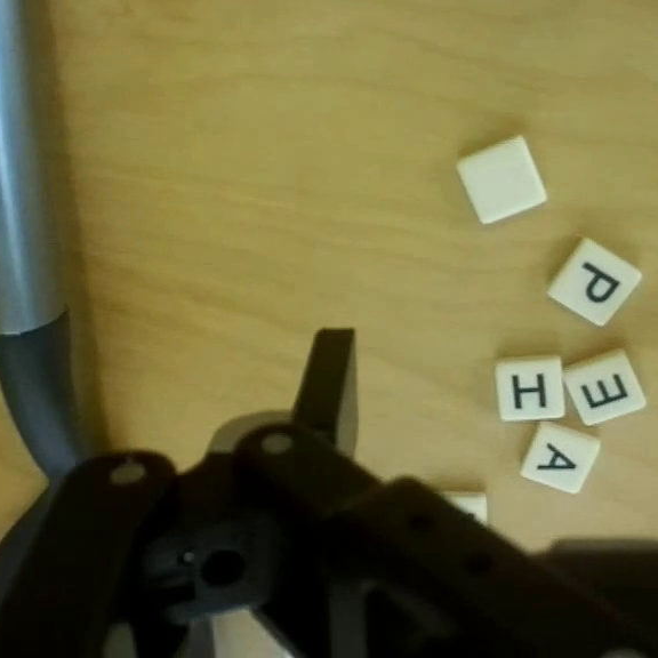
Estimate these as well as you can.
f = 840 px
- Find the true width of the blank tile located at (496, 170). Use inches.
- 0.7 inches
